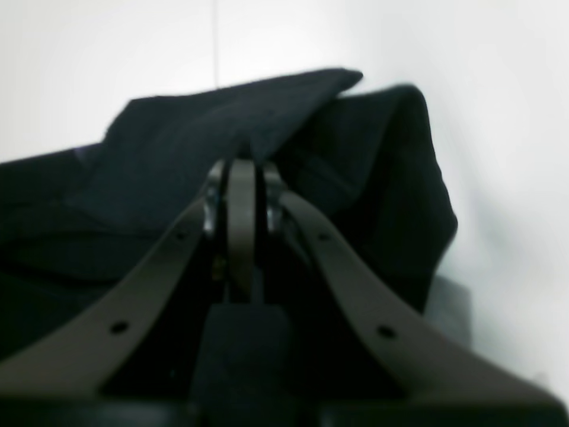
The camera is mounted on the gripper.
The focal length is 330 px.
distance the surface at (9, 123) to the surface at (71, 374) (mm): 373
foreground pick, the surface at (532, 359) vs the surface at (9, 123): surface at (532, 359)
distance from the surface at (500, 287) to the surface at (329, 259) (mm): 171
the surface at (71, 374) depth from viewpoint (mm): 44
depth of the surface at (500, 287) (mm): 201
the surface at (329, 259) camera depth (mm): 78
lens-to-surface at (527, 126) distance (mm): 200
